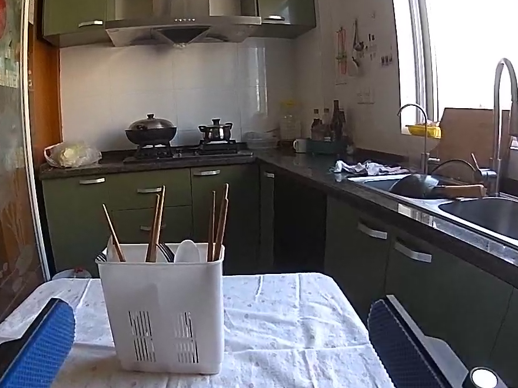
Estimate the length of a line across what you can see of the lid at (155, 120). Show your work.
Actual size ≈ 23.0 cm
Edge pixels: (132, 122), (169, 120)
Apparent size = √((169 - 132)² + (122 - 120)²) = 37 px
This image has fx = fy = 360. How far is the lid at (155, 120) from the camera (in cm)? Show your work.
Depth = focal length · actual size / apparent size = 360 · 23.0 / 37 = 223.8 cm
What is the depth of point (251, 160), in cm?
207.7
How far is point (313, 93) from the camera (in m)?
2.334
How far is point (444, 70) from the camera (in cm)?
134.5
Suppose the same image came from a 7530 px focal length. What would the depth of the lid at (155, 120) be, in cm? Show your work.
Depth = focal length · actual size / apparent size = 7530 · 23.0 / 37 = 4680.8 cm
